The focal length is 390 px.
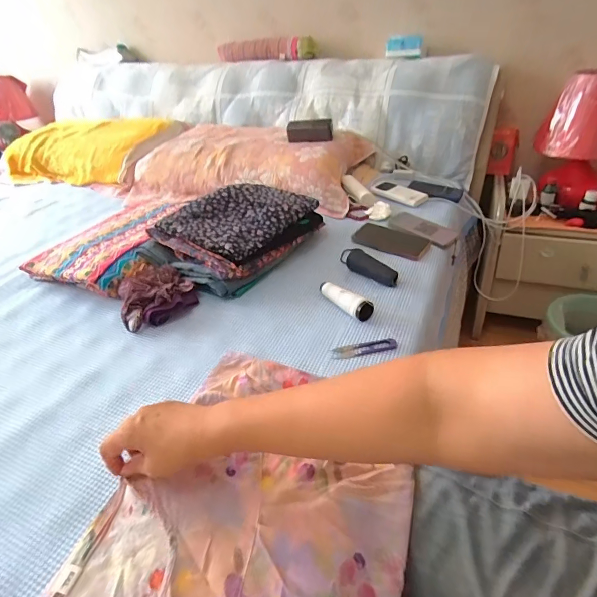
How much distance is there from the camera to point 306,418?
35.5 cm

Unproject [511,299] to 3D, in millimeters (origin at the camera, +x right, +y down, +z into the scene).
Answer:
(649, 2, 1160)

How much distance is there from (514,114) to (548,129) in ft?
0.588

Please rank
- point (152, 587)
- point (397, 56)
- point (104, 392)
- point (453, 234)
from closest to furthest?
point (152, 587) → point (104, 392) → point (453, 234) → point (397, 56)

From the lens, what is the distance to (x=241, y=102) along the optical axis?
1.362 m

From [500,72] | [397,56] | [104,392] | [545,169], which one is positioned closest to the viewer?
[104,392]

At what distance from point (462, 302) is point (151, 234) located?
2.661ft

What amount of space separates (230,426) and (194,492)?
4.41 inches

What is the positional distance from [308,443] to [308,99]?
119.8 cm

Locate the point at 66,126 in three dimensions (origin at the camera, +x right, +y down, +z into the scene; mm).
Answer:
(-811, -606, 1366)

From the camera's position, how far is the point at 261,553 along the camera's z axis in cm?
38.7

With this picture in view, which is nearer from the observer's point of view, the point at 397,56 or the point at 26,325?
the point at 26,325

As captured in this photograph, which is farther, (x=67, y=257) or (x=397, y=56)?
(x=397, y=56)

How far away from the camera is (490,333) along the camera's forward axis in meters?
1.249

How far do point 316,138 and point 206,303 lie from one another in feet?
2.100

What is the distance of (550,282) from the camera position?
1.097m

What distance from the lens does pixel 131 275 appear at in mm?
742

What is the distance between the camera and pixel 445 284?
0.815 meters

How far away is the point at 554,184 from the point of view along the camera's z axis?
1084 mm

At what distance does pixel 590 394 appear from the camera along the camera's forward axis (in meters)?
0.237

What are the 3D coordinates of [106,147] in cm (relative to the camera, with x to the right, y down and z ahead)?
(-59.7, -47.5, 121.3)

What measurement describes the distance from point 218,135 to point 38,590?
3.634 ft

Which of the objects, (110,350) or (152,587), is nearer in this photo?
(152,587)
